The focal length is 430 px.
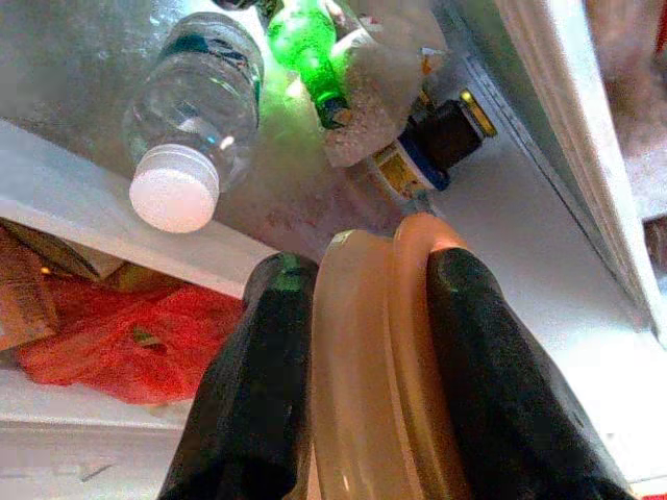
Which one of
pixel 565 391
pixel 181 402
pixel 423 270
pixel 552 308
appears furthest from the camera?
pixel 552 308

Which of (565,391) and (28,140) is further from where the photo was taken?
(28,140)

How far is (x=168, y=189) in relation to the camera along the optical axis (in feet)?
0.485

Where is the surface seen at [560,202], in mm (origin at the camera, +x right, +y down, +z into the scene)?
(232, -50, 440)

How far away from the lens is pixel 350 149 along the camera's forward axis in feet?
1.266

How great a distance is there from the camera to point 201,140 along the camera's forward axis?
0.163 metres

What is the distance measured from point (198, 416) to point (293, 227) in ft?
0.719

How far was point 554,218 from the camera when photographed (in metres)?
0.438

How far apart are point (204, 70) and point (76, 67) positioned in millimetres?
57

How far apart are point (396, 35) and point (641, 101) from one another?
268 mm

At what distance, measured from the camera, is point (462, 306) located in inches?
2.83

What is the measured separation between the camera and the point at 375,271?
0.085 metres

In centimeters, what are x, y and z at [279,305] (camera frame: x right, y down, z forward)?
(-1.0, 1.0, 7.3)

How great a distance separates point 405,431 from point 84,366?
0.306 meters

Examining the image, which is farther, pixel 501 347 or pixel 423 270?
pixel 423 270

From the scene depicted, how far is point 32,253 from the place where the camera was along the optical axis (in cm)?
28.9

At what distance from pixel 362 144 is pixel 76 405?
31.3 cm

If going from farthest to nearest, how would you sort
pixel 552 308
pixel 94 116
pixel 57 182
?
pixel 552 308, pixel 94 116, pixel 57 182

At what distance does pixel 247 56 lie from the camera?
0.678 feet

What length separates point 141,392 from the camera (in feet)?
1.025

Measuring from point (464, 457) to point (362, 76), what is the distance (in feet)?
1.184

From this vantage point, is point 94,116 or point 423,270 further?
point 94,116

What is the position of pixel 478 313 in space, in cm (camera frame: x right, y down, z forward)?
(2.3, 1.0, 7.0)
